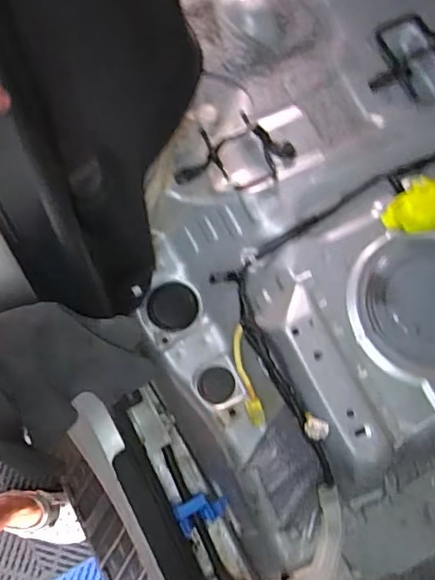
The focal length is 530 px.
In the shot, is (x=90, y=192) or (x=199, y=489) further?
(x=199, y=489)

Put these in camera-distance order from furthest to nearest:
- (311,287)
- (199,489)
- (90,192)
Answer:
(199,489), (311,287), (90,192)

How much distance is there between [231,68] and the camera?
774 millimetres

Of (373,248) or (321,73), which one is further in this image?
(321,73)

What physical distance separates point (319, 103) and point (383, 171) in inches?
5.31

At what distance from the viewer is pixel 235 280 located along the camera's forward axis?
0.735m

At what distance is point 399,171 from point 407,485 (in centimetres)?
43.1

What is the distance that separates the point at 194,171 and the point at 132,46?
7.20 inches

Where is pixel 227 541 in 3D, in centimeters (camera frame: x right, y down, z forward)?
(1.4, 36.9, 75.7)

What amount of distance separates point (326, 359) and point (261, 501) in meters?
0.227

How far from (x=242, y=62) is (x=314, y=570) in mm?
712

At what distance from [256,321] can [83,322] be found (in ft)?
0.808

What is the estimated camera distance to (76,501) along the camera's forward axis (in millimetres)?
877

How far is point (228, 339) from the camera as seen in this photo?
745mm

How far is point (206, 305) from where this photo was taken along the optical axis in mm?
753

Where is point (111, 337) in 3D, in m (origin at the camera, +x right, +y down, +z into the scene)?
(-0.125, 0.057, 0.611)

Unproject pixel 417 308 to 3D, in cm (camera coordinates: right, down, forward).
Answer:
(25.4, 2.6, 69.5)

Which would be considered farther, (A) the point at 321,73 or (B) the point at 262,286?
(A) the point at 321,73

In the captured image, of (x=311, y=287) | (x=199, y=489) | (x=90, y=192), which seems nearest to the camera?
(x=90, y=192)

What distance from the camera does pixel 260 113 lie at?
766 mm

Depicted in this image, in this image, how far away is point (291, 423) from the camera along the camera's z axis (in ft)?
2.346

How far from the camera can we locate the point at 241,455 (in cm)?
71.7

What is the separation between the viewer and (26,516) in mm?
1180
